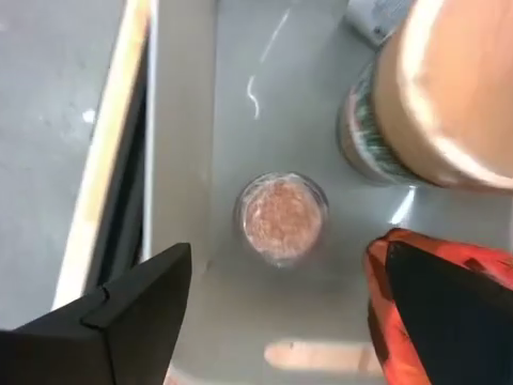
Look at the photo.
Find: distance between gripper tips and the brownish filling. Answer in a sentence. Answer: I'd put it at 3.1 inches.
Which horizontal and vertical shift centers the end effector on the tan lid? Reply in plain English. Answer: 1.5 inches to the right and 2.0 inches up in the gripper's frame.
